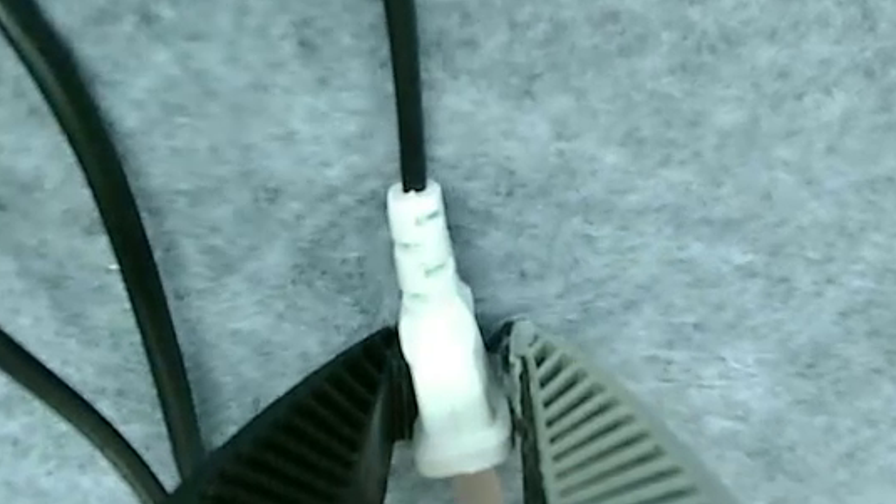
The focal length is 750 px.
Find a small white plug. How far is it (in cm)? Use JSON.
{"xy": [442, 396], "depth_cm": 12.3}
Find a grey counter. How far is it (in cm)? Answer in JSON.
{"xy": [803, 86], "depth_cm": 11.4}
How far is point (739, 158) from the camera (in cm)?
12.1
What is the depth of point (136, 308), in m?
0.130
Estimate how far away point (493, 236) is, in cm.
13.2
